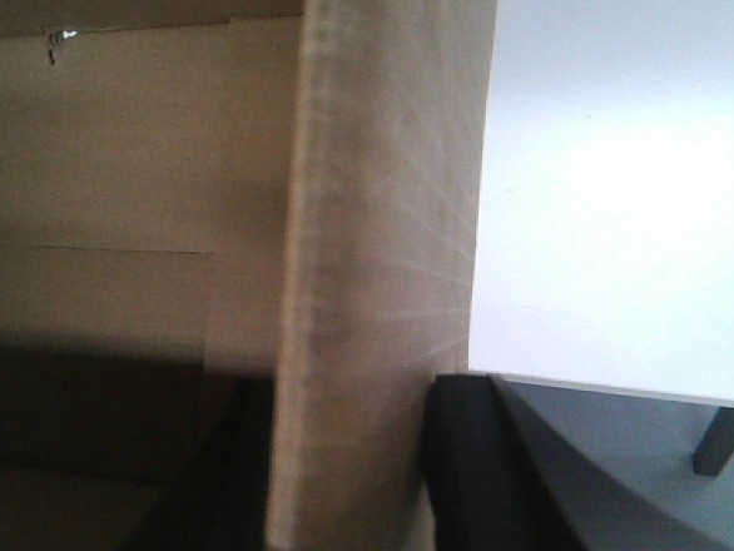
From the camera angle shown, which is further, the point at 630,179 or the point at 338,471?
the point at 630,179

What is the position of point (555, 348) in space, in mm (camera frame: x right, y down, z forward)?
(137, 53, 458)

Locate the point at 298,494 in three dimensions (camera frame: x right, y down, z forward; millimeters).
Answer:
(-7, 22, 63)

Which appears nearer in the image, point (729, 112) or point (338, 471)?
point (338, 471)

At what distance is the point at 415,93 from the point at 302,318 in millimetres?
42

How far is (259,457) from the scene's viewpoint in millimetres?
83

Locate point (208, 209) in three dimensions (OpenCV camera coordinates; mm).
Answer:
(-88, -37, 344)

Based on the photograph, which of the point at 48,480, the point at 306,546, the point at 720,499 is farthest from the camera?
the point at 720,499

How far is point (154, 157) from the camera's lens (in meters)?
0.35

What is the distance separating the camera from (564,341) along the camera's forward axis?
47.6 cm

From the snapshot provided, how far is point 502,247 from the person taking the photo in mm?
515

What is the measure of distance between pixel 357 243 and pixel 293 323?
0.01m

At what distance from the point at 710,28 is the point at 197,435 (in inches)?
20.77

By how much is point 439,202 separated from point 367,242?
0.05 metres

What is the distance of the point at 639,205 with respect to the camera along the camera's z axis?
1.605 ft

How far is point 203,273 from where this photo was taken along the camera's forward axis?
0.35 meters

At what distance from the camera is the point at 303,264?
0.06 metres

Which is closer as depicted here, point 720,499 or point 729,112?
point 729,112

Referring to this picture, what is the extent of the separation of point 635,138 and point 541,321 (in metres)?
0.17

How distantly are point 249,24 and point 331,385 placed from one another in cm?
31.7

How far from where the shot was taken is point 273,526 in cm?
6.3

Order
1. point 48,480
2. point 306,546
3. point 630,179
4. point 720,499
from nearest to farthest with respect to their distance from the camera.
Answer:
1. point 306,546
2. point 48,480
3. point 630,179
4. point 720,499

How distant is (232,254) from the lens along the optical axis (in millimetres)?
344
